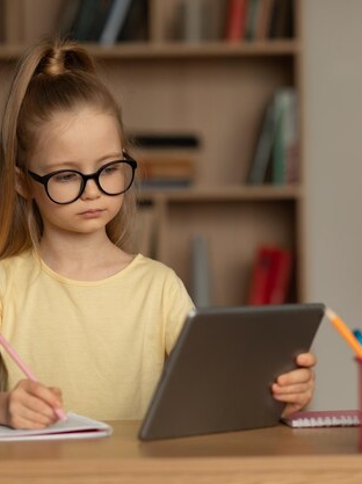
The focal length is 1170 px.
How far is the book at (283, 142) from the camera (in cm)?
374.6
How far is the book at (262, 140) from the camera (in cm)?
379.5
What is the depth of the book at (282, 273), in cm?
379.3
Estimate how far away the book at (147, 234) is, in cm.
375.8
